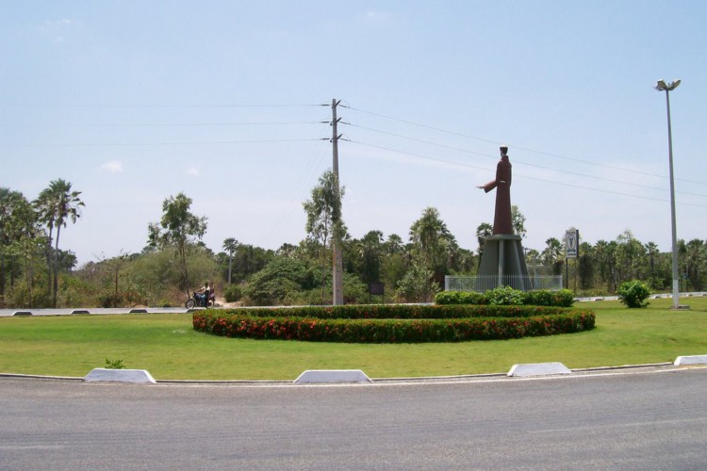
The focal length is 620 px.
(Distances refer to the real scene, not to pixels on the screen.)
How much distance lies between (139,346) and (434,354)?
27.7 feet

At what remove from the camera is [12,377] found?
12.4 meters

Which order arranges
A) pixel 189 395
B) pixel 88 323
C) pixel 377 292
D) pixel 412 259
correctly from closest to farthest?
pixel 189 395 < pixel 88 323 < pixel 377 292 < pixel 412 259

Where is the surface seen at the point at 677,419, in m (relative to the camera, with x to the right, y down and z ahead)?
(4.31, 2.45, 8.24)

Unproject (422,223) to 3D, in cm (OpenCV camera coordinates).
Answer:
(537, -91, 4806)

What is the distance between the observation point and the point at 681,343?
17.8 meters

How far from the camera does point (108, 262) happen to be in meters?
42.6

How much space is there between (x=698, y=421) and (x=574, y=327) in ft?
43.9

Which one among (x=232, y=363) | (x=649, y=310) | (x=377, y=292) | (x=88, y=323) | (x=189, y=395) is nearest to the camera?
(x=189, y=395)

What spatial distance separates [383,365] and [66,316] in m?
20.1

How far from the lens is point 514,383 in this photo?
11.6m

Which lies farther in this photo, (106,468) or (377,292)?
(377,292)

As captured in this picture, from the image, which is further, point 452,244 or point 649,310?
point 452,244

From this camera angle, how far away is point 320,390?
11156 millimetres

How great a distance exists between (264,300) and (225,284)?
1290 cm

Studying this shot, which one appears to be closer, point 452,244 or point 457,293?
point 457,293

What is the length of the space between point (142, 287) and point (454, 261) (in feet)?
107

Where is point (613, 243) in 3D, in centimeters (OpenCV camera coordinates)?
(2939, 91, 7012)

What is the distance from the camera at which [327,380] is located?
39.7 ft

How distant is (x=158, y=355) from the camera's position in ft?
52.4

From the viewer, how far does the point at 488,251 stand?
113 ft

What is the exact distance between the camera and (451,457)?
6.58 meters

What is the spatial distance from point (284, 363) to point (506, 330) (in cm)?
830
